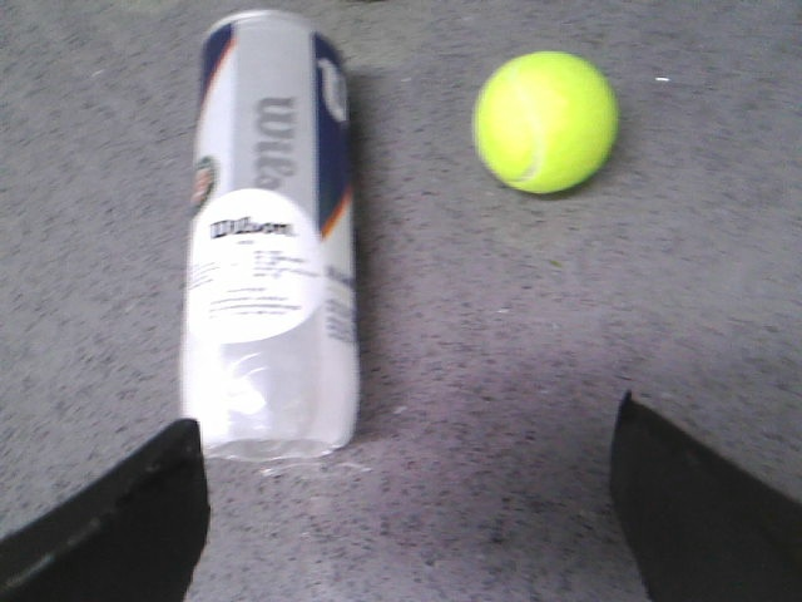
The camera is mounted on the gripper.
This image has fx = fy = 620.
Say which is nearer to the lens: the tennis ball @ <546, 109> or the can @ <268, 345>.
Should be the can.
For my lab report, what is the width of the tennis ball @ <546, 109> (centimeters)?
The tennis ball @ <546, 109>: about 6.8cm.
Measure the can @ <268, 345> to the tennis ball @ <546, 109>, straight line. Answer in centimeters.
That's roughly 16.2cm.
